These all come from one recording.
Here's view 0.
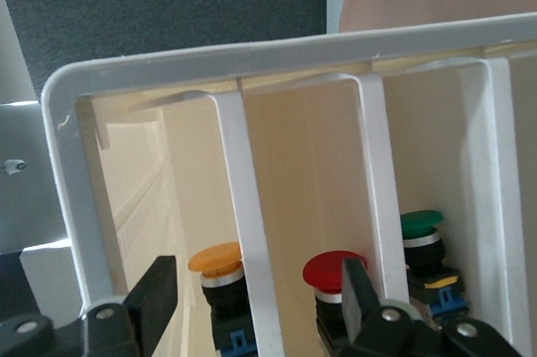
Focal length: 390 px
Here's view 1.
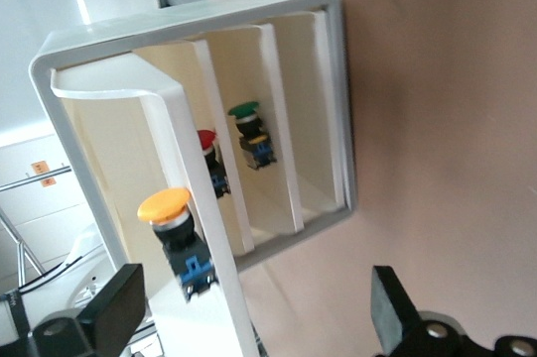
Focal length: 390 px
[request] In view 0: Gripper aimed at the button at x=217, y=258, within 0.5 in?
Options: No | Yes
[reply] No
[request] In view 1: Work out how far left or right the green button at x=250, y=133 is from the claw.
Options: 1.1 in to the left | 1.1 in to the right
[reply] 1.1 in to the left
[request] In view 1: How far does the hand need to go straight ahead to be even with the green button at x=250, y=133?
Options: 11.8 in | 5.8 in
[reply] 11.8 in
